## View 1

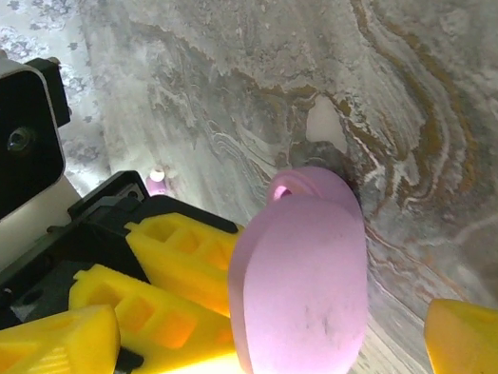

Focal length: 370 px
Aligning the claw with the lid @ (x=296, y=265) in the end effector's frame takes 0.006 m to the right and 0.012 m up.
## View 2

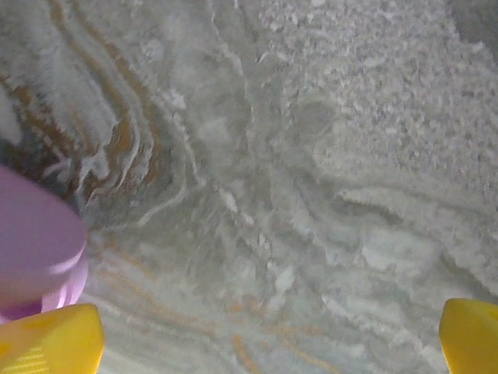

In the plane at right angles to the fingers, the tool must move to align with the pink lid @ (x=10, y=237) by 0.055 m to the left and 0.028 m up.
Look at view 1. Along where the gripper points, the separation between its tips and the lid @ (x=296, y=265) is 0.006 m.
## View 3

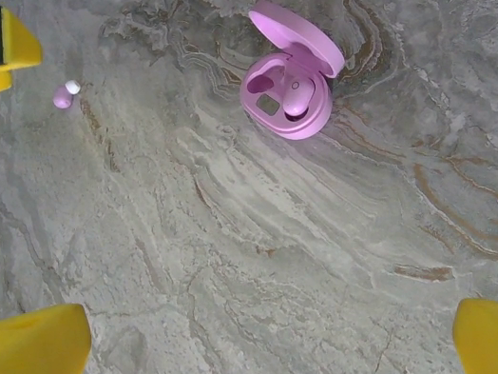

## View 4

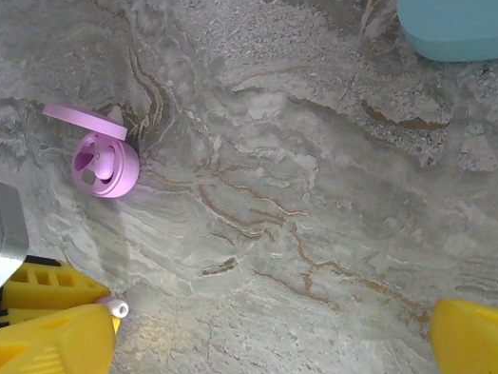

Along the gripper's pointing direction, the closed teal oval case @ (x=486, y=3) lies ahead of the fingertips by 0.077 m.
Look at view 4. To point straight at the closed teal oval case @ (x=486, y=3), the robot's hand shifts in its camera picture up.
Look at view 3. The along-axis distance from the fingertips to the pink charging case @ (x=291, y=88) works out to 0.126 m.
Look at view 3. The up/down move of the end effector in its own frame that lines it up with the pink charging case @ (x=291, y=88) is 0.032 m up.
